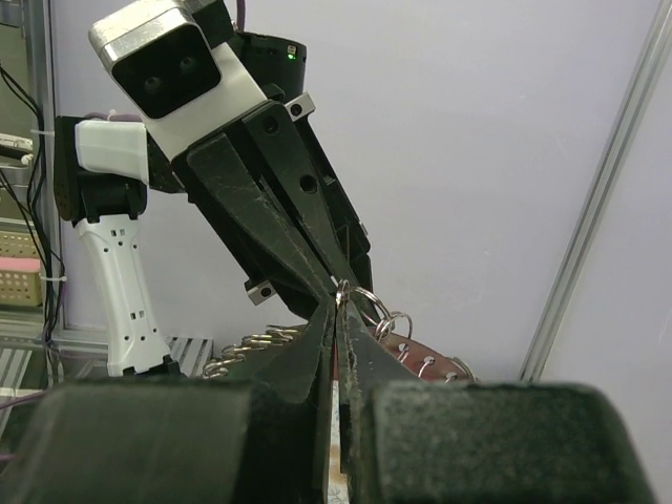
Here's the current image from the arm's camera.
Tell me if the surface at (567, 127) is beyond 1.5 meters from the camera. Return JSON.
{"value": false}
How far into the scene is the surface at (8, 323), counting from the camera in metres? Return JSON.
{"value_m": 0.783}
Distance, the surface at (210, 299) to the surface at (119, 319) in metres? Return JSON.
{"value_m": 0.344}
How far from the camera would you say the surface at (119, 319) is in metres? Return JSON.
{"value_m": 0.485}
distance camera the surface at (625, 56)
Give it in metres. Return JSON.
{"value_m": 0.746}
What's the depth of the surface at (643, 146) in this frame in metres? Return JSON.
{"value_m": 0.745}
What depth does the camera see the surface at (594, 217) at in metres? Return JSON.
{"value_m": 0.825}
